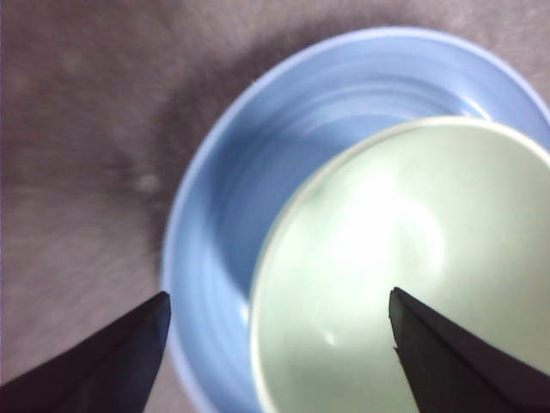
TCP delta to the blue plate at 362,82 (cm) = right: 3.4; up: 6.2; forward: 7.4
